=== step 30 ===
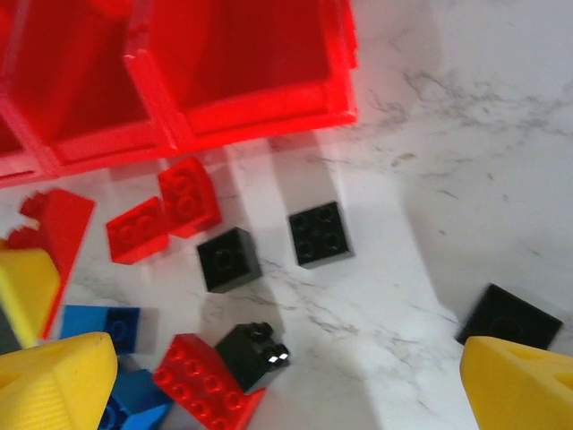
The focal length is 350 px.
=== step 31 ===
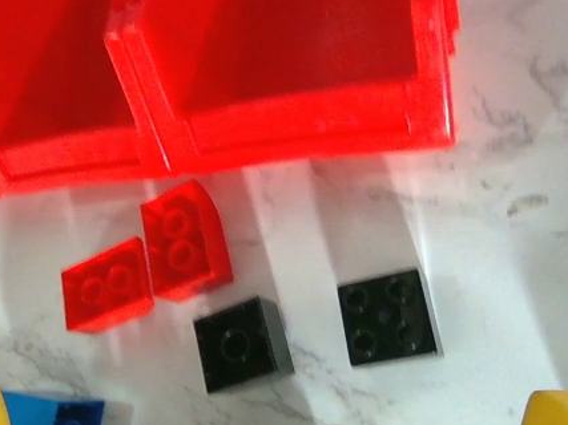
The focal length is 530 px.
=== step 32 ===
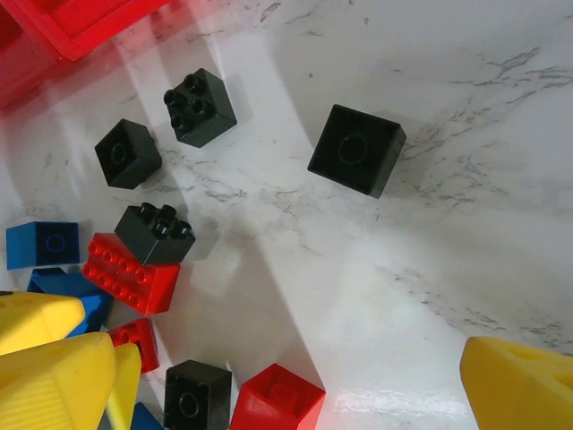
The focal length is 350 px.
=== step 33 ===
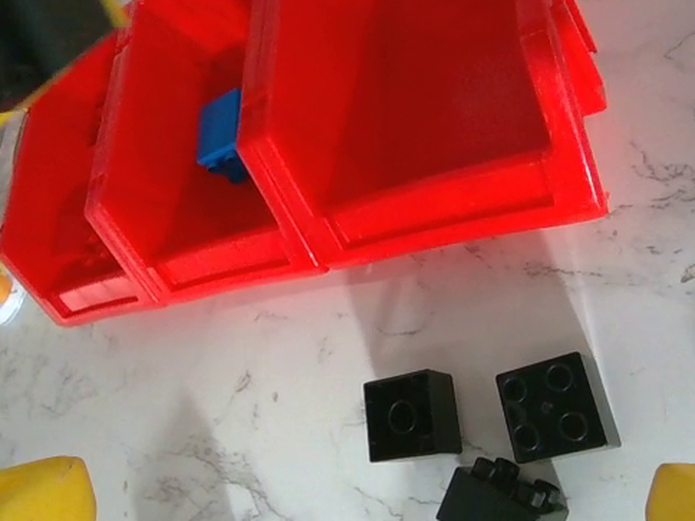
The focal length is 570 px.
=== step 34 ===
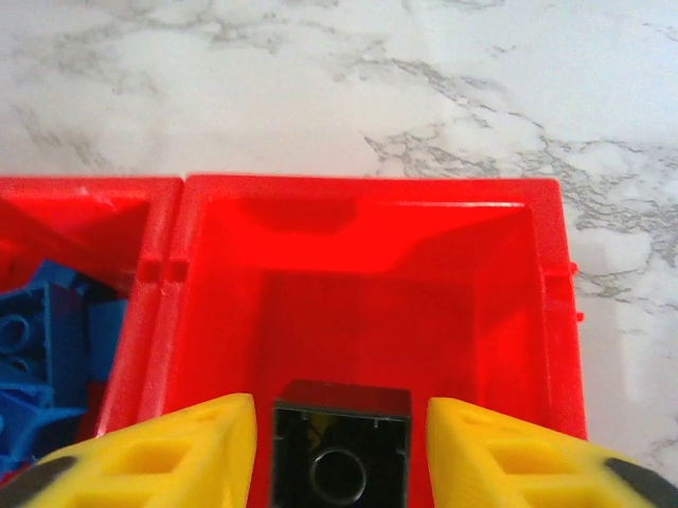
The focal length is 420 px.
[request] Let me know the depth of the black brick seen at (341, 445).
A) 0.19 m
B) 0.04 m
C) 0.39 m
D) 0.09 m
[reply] D
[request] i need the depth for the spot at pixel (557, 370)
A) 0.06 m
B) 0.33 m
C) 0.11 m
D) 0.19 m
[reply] C
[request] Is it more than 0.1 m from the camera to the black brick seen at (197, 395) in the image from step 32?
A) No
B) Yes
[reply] B
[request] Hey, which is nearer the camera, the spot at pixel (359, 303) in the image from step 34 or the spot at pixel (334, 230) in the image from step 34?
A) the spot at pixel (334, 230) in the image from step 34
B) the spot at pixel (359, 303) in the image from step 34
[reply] A
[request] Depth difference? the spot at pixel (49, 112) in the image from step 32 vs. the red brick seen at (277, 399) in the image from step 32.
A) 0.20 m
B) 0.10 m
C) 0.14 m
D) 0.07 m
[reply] C
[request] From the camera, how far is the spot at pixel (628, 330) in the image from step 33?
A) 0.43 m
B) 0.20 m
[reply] B
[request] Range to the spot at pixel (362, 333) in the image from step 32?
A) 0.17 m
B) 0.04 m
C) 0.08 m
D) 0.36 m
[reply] A
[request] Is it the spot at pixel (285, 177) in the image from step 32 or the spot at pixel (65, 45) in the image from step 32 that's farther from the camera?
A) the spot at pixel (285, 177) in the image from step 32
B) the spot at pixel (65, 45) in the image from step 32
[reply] B
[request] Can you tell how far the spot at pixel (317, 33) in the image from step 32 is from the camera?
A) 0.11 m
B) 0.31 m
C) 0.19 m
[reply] C
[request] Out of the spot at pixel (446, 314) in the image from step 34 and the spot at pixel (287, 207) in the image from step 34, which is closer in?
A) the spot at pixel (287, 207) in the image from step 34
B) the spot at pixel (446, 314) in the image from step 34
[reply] A
